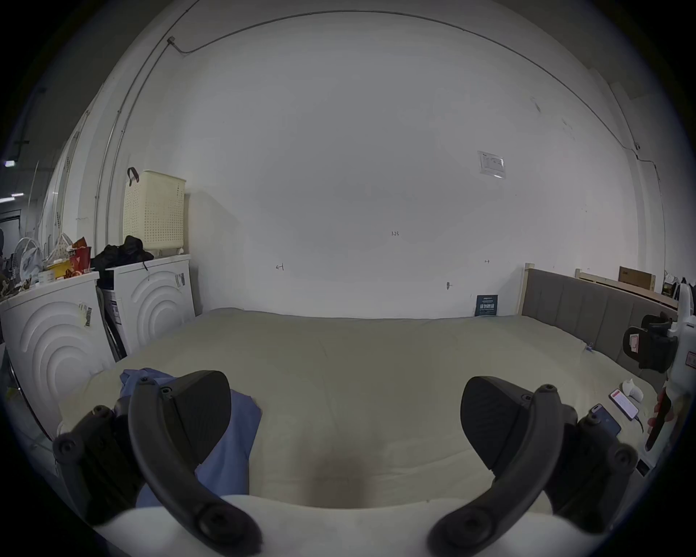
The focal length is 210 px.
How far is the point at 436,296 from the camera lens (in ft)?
3.738

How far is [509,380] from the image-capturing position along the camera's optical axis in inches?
18.72

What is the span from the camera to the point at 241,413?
14.35 inches

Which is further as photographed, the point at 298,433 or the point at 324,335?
the point at 324,335

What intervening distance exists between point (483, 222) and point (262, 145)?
1.417m

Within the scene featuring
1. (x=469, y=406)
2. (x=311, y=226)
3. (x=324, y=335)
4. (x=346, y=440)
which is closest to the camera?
(x=469, y=406)

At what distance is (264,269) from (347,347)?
697 millimetres

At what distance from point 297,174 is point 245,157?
14.77 inches

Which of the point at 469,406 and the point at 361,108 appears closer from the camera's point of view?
the point at 469,406

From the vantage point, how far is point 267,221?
109.1 centimetres

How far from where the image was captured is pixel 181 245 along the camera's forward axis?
40.71 inches

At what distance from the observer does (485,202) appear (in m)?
1.035

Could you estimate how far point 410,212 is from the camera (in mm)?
1064

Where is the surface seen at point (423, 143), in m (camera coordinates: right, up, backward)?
(0.439, 0.794, -0.984)

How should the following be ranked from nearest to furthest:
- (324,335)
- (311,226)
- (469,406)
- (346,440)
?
(469,406), (346,440), (324,335), (311,226)

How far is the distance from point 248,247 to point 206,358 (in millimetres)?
720

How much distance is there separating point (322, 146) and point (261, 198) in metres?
0.457

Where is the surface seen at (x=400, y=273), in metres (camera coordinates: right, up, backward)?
(0.291, 0.033, -1.122)

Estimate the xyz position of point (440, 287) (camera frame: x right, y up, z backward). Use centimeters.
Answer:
(54.1, -4.9, -113.1)

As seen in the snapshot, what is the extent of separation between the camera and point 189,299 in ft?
3.393

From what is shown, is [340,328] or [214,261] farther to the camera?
[214,261]

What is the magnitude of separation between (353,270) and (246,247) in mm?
652

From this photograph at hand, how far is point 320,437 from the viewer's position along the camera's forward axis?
0.349 metres
